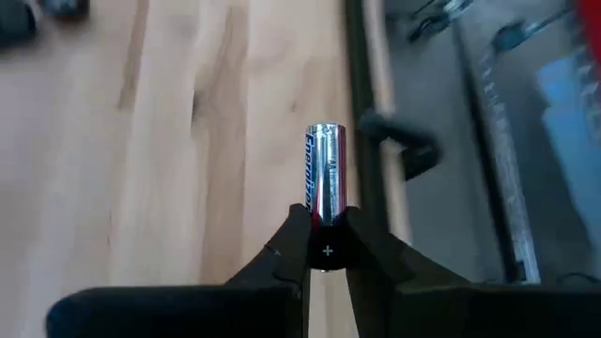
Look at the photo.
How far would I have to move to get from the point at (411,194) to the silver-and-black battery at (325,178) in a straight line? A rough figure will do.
about 1.15 m
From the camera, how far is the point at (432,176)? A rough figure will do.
about 1.21 m
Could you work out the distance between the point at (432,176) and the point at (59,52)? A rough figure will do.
about 1.22 m
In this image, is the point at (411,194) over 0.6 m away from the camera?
yes
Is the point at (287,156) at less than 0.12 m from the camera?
no
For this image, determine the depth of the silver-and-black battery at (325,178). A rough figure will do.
about 0.10 m
